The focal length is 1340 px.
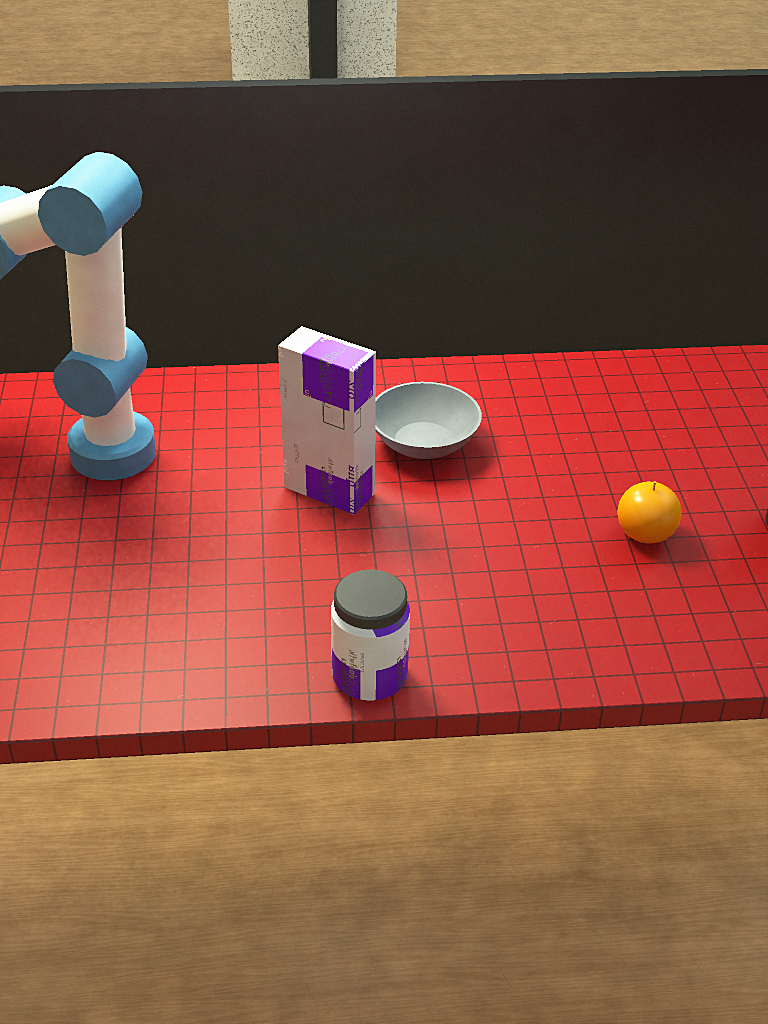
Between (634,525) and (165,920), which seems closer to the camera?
(634,525)

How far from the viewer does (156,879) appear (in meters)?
2.017

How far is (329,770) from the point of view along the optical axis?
2182 millimetres

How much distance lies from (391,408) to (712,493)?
1.191 ft

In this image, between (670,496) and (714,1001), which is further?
(714,1001)

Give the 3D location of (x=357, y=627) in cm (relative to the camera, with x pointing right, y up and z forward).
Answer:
(-2.2, -9.8, 113.1)

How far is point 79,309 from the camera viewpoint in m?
1.310

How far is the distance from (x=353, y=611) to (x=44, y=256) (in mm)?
917

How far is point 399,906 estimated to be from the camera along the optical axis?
198.6cm

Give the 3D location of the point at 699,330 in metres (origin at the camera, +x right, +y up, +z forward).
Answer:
(0.468, 0.269, 1.981)

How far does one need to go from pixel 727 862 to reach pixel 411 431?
97.8 centimetres

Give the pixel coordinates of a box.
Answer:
(328, 418)

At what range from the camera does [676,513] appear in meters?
1.329

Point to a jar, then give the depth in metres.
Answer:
(370, 635), 1.132 metres

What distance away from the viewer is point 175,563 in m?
1.326

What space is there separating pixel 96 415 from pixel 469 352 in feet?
2.435

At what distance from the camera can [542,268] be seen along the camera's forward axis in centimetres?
189.0

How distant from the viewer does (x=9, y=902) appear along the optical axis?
1983mm

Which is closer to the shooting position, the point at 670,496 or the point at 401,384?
the point at 670,496
